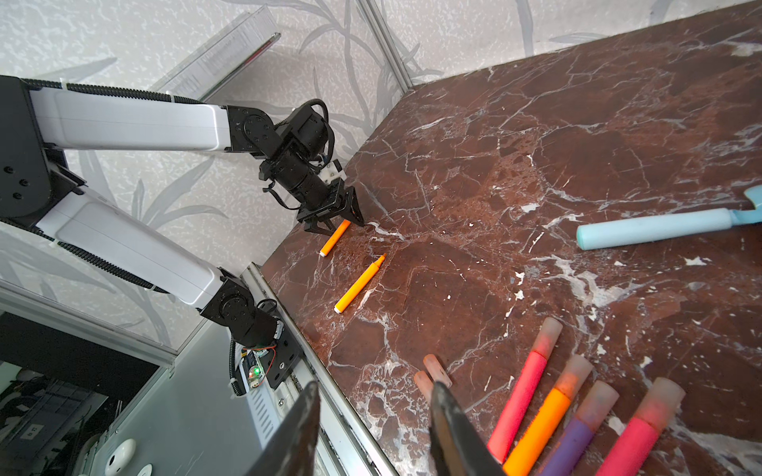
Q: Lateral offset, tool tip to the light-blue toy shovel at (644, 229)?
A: right by 26.4 centimetres
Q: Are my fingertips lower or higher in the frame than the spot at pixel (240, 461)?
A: higher
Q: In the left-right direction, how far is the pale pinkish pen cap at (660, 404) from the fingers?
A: right by 21.3 centimetres
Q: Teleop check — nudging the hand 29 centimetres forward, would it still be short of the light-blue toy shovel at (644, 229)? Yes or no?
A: no
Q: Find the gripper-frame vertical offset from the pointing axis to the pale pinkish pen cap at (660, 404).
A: down by 10.0 centimetres
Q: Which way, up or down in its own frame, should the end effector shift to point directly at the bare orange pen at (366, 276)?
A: down
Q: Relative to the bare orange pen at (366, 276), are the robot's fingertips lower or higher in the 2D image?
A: lower
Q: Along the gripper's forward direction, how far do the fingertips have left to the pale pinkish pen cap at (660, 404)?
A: 6.0 centimetres
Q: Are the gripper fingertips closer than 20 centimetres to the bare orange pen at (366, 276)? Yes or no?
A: no
